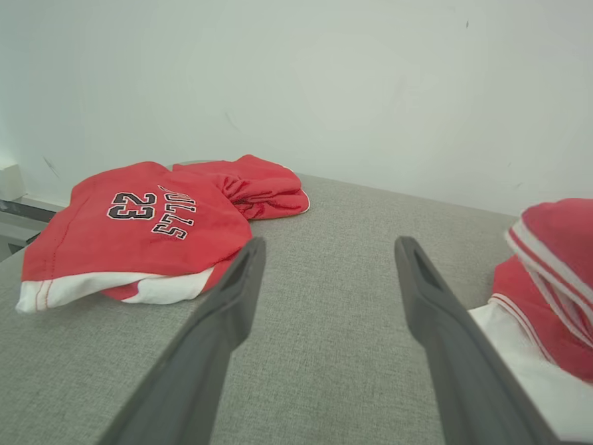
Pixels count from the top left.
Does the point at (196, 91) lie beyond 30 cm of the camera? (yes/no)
Yes

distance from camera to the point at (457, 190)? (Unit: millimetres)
602 mm

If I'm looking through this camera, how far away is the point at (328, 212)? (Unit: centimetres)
37.0 cm

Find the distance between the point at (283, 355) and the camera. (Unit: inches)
8.2 in

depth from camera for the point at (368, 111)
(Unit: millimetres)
584 mm

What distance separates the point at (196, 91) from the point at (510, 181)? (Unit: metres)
0.628 m

